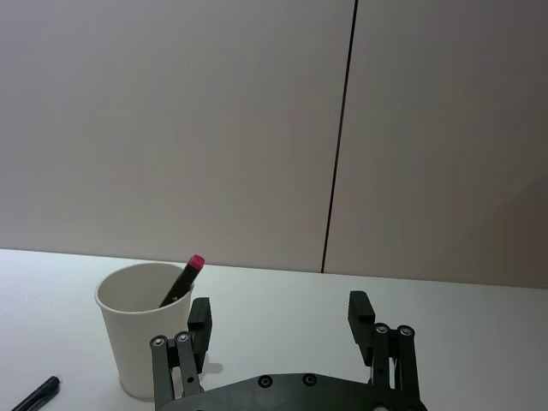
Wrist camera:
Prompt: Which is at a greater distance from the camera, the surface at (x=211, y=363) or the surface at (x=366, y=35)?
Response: The surface at (x=366, y=35).

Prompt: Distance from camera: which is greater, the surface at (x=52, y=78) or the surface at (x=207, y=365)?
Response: The surface at (x=52, y=78).

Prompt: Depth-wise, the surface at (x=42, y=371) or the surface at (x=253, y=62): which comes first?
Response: The surface at (x=42, y=371).

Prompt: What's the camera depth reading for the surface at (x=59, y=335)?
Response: ~15.8 inches.

